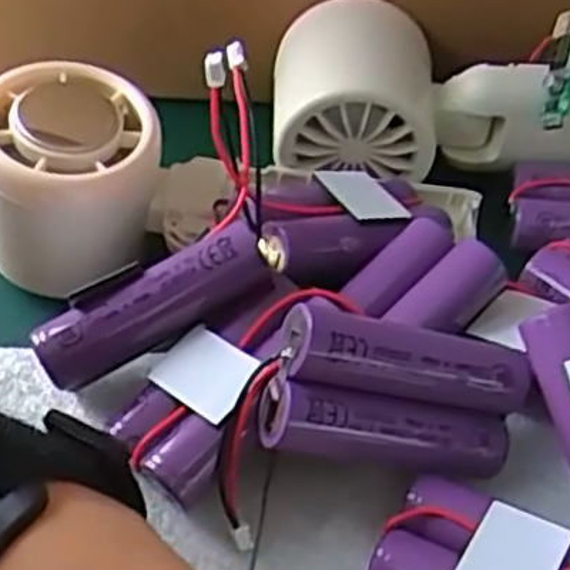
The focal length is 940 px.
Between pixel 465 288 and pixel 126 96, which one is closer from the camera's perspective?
pixel 465 288

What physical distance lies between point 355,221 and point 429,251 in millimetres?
24

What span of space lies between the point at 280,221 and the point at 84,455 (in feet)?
0.349

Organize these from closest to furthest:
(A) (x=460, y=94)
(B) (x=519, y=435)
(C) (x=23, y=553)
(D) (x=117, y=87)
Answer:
(C) (x=23, y=553) < (B) (x=519, y=435) < (D) (x=117, y=87) < (A) (x=460, y=94)

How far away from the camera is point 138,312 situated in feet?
0.821

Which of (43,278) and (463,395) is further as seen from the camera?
(43,278)

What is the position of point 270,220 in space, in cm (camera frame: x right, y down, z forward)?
(-0.4, -1.9, 27.5)

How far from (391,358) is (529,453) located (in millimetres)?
59

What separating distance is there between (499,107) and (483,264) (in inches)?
3.22

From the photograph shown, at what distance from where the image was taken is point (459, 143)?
34.2 cm

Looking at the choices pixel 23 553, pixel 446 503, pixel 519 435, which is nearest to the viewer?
pixel 23 553

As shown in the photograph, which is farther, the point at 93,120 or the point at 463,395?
the point at 93,120

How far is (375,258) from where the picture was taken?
0.922 feet

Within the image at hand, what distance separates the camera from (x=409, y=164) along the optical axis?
1.065 feet

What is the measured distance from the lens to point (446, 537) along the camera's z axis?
0.225m

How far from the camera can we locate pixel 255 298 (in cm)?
25.9

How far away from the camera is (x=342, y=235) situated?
0.282 m

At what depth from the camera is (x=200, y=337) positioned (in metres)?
0.255

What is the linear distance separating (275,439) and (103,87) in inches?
5.16

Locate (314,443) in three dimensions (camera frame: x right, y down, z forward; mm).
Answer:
(7, 39, 231)

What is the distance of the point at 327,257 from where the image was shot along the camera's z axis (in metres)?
0.281

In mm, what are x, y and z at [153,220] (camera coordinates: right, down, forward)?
(-42, -20, 303)
